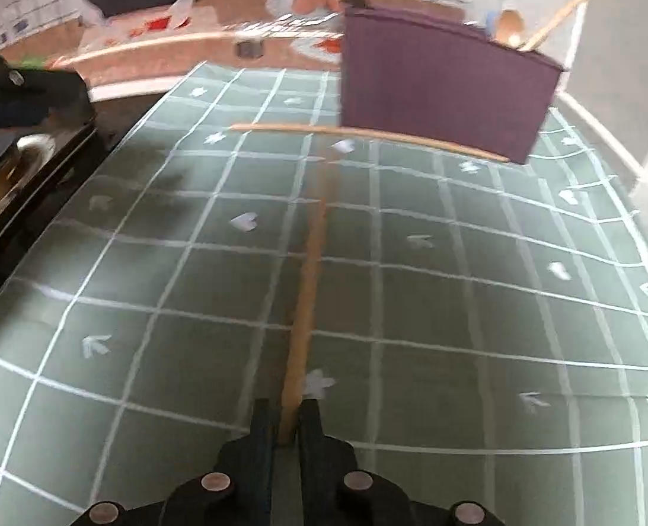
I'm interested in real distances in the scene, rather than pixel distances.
What is the Euclidean distance between the spot at pixel [279, 478] and the spot at pixel [430, 130]? Use a full sentence.
=> A straight line from the spot at pixel [279, 478] to the spot at pixel [430, 130] would be 10.8 inches long.
Guess how far the spot at pixel [246, 300] is from the lens. Use a full sentence.
=> The camera sees the spot at pixel [246, 300] at a depth of 6.5 inches.
Let me know the depth of the spot at pixel [498, 502]. Use a full sentence.
=> The camera sees the spot at pixel [498, 502] at a depth of 4.2 inches.
Report the depth value at the spot at pixel [355, 417]. Use a full sentence.
=> Judging by eye, the spot at pixel [355, 417] is 5.1 inches from the camera.
